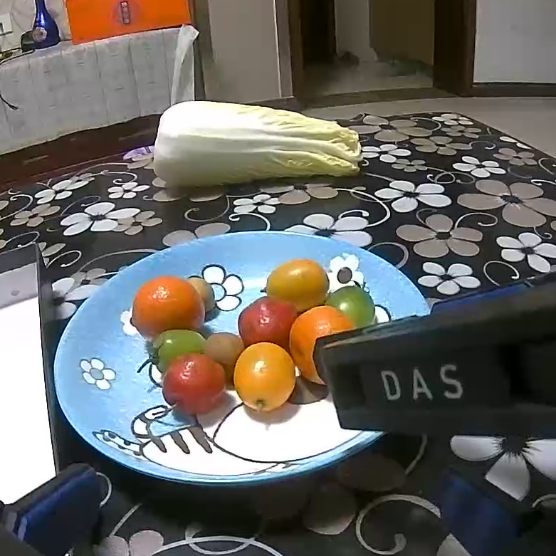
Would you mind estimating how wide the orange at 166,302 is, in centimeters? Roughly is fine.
4 centimeters
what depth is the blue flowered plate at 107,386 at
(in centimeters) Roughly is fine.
29 centimeters
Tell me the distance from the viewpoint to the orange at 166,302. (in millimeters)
297 millimeters
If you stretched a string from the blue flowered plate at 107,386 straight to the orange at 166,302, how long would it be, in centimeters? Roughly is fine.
6 centimeters
